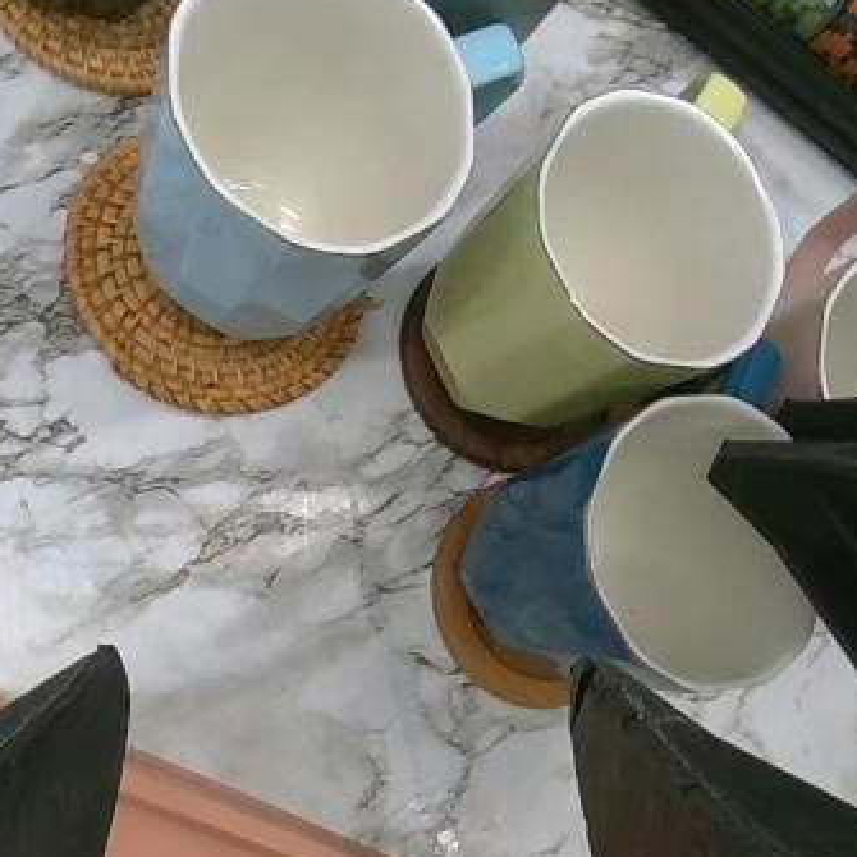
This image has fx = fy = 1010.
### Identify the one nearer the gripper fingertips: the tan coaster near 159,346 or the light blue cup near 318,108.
the light blue cup

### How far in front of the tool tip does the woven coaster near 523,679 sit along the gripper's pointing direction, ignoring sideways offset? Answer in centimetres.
about 12.7 cm

